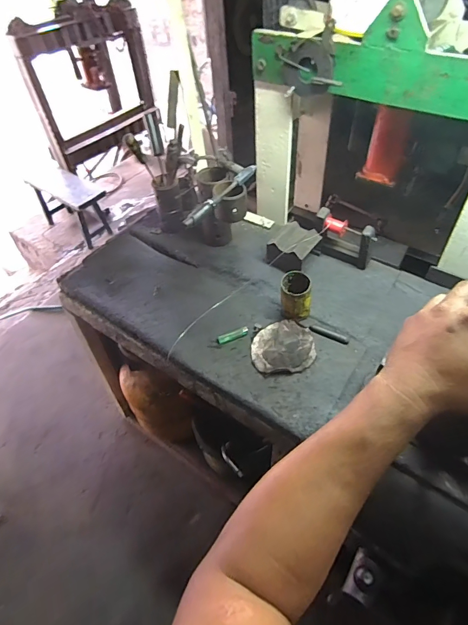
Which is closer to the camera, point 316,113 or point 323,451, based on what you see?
point 323,451

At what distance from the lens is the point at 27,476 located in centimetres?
160.3

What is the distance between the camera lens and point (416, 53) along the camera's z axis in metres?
0.77

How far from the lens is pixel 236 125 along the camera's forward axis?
7.855 feet

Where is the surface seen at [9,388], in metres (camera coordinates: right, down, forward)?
(-1.056, 0.351, 1.850)

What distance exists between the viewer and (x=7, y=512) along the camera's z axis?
1518 mm

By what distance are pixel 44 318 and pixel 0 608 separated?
1.23 metres

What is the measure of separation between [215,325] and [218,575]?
0.67 m

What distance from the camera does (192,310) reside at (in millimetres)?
1010

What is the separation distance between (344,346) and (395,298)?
0.749 feet

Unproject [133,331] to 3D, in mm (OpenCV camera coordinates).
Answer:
(-268, 47, 1024)

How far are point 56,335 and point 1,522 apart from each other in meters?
0.82

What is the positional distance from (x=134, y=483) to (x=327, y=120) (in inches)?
62.07

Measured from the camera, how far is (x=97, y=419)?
1.71m

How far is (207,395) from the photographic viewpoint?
931 mm

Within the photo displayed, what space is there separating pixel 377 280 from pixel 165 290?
0.61 m

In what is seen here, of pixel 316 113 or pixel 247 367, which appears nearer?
pixel 247 367

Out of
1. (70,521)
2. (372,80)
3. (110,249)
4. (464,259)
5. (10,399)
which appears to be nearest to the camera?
(372,80)

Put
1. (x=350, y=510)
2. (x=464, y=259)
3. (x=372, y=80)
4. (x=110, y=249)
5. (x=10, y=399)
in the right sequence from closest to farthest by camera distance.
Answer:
(x=350, y=510) → (x=372, y=80) → (x=464, y=259) → (x=110, y=249) → (x=10, y=399)

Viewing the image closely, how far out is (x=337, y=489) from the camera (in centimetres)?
34.3

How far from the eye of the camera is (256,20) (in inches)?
84.52

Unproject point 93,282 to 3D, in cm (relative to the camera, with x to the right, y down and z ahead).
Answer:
(-42.0, -9.2, 113.7)

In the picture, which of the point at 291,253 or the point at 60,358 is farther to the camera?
the point at 60,358
